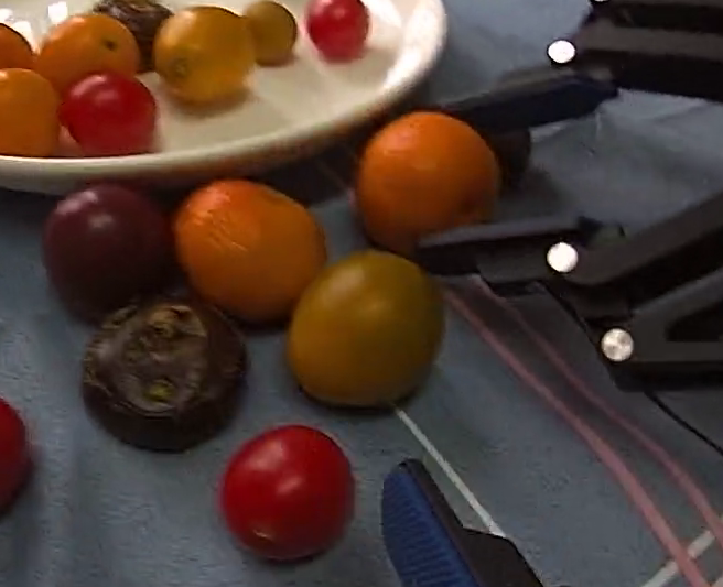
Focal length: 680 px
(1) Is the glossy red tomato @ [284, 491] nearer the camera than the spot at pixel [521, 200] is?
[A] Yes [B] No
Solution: A
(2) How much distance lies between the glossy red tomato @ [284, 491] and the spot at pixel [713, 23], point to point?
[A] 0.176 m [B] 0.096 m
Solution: A
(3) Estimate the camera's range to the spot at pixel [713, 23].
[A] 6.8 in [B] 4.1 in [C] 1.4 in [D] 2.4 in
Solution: A
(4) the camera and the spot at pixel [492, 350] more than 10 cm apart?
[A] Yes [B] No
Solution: A
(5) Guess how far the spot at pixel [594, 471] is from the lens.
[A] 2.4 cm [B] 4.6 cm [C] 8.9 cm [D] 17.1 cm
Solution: D
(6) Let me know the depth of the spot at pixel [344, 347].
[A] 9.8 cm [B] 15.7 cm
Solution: B
